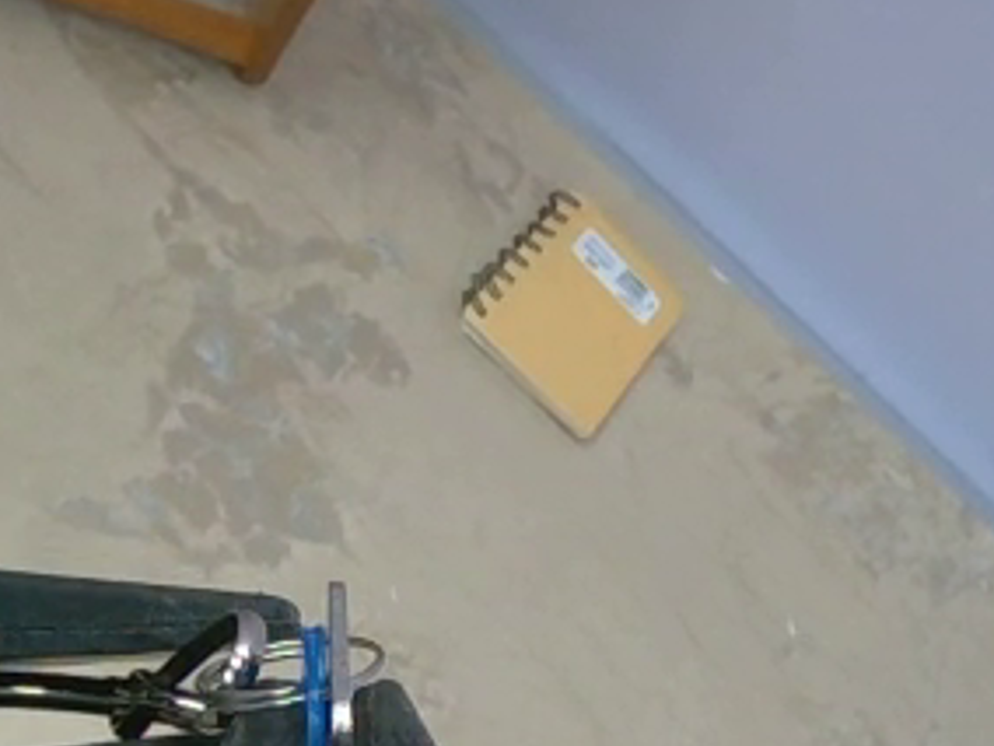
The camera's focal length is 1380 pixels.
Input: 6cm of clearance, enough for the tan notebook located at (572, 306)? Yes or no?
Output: No
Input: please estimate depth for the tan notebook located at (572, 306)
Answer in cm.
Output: 63.6
